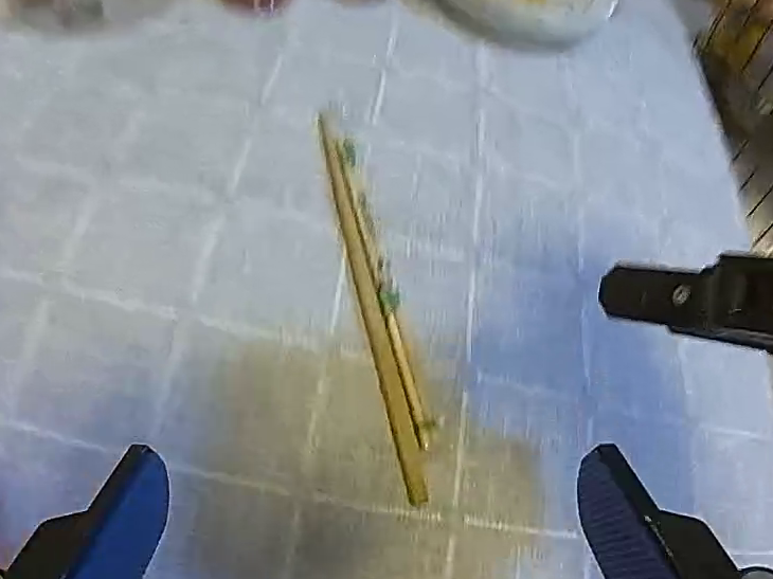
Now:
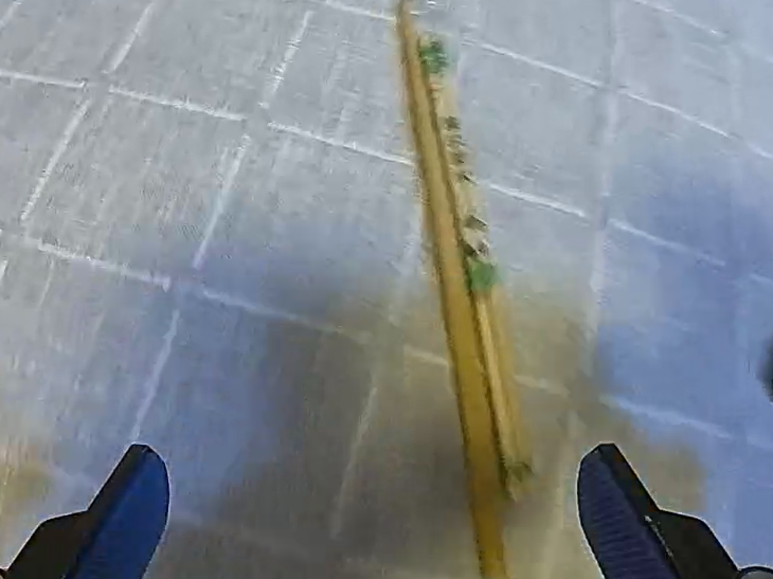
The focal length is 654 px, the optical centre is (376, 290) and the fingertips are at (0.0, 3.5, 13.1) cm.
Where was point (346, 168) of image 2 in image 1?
[291, 231]
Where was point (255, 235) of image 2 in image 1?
[232, 280]
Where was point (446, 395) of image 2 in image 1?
[373, 384]
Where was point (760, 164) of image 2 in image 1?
[599, 212]
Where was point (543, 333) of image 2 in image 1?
[436, 337]
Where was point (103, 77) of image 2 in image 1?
[108, 168]
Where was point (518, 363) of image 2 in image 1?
[420, 358]
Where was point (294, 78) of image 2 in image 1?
[250, 170]
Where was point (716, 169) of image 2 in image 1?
[563, 218]
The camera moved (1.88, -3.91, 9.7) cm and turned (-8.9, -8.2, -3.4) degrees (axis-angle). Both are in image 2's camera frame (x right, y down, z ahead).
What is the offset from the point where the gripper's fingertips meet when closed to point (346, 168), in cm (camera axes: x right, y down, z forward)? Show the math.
In image 1: (291, 231)
Lens distortion: small
Corrected for the turn = (291, 231) rotated by (8.9, 8.2, 3.4) degrees = (391, 125)
Disparity in x = 391 - 346 = 45 px
Pixels from centre = 391 - 376 = 15 px
Depth = (focal length * move right - pixels from centre * move ahead) / disparity = (654 * 1.88 - 15 * 9.7) / 45 = (1229.52 - 145.5) / 45 = 1084.02 / 45 = 24.1 cm
Right of the camera = (x - centre x) * depth / focal length = (346 - 376) * 24.1 / 654 = -1.1 cm
Down from the camera = (y - centre y) * depth / focal length = (168 - 290) * 24.1 / 654 = -4.5 cm
Offset = (right, down, depth) - fingertips = (-1.1, -4.5, 24.1) - (0.0, 3.5, 13.1) = (-1.1, -8.0, 11.0) cm
Between the fingers? no
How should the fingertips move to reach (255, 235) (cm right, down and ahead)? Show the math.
In image 1: (232, 280)
Lens distortion: small
Corrected for the turn = (232, 280) rotated by (8.9, 8.2, 3.4) degrees = (330, 173)
Disparity in x = 330 - 255 = 75 px
Pixels from centre = 330 - 376 = -46 px
Depth = (focal length * move right - pixels from centre * move ahead) / disparity = (654 * 1.88 - (-46) * 9.7) / 75 = (1229.52 - (-446.2)) / 75 = 1675.72 / 75 = 22.3 cm
Right of the camera = (x - centre x) * depth / focal length = (255 - 376) * 22.3 / 654 = -4.1 cm
Down from the camera = (y - centre y) * depth / focal length = (235 - 290) * 22.3 / 654 = -1.9 cm
Offset = (right, down, depth) - fingertips = (-4.1, -1.9, 22.3) - (0.0, 3.5, 13.1) = (-4.1, -5.4, 9.2) cm
Between the fingers? no
